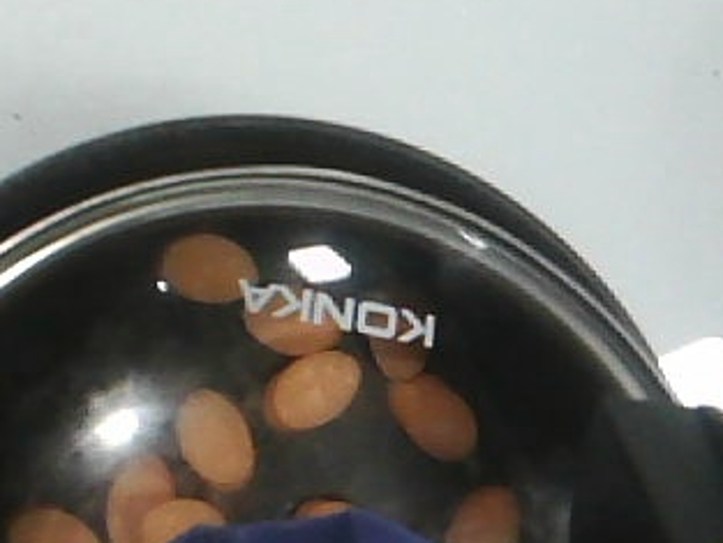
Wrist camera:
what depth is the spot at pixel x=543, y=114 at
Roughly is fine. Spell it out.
three hundred six millimetres
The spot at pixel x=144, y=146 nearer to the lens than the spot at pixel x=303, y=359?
yes
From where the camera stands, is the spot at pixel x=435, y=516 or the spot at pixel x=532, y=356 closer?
the spot at pixel x=532, y=356
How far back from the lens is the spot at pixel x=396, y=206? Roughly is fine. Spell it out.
two hundred five millimetres
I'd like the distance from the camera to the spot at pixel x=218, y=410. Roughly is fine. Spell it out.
two hundred seventy-seven millimetres
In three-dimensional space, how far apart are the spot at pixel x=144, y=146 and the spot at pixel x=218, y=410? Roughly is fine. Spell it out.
ninety-four millimetres
